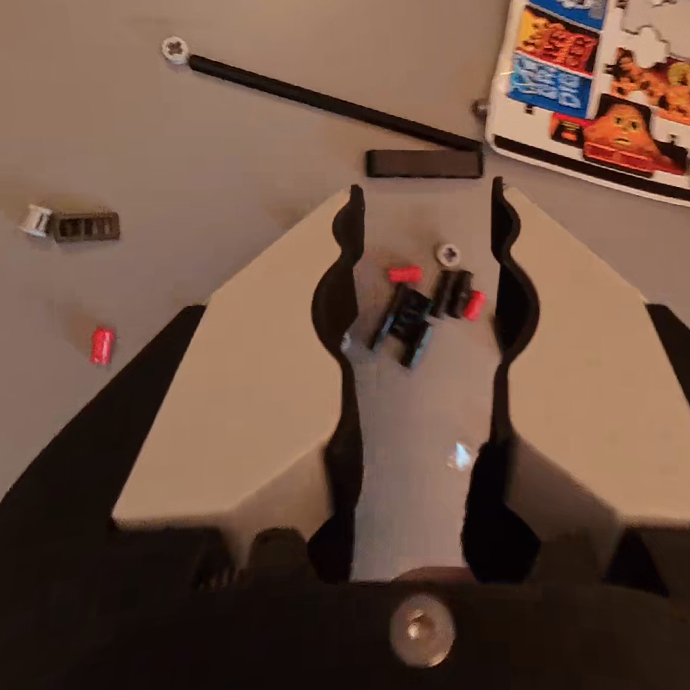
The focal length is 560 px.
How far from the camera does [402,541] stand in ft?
0.64

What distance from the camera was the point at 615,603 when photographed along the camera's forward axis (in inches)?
2.09

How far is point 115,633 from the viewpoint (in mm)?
59

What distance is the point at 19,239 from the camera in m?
0.18

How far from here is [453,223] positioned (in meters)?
0.18

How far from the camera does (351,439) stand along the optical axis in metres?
0.08

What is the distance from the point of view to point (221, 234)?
178 mm

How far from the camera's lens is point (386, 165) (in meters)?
0.17

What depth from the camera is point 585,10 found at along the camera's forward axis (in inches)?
6.62
